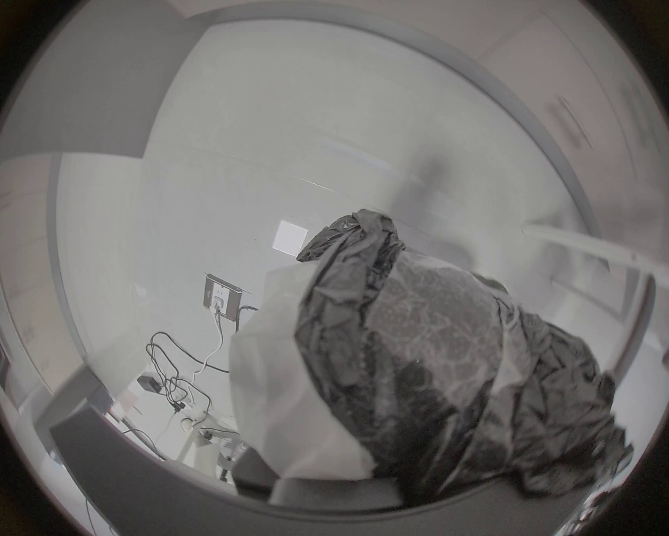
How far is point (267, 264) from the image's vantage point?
429mm

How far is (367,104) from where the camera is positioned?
0.31 m

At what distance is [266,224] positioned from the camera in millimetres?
401

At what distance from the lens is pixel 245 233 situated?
16.07 inches

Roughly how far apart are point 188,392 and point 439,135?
139.3 cm

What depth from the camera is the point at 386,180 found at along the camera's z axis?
14.35 inches

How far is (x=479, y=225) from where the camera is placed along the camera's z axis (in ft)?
1.25

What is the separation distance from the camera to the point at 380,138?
0.34 metres

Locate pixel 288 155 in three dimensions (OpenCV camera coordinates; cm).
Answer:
(-10.0, -24.9, 35.4)

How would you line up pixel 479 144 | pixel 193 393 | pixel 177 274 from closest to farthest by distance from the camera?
pixel 479 144
pixel 177 274
pixel 193 393

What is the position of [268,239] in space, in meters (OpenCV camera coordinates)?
(-0.154, -0.067, 0.411)

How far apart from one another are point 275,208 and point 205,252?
236 millimetres

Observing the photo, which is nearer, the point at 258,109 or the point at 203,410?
the point at 258,109

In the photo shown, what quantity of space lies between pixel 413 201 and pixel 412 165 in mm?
84

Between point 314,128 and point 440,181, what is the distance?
30.9 centimetres

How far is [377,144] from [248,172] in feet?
0.98

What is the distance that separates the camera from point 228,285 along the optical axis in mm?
450

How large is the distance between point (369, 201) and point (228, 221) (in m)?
0.34

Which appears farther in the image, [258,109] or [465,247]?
[465,247]

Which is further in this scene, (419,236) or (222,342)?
(222,342)

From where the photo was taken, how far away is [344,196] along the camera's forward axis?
379 millimetres

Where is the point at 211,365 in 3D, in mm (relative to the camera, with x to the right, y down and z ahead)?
(-466, 375, 554)

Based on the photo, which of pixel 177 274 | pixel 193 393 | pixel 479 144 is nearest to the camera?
pixel 479 144
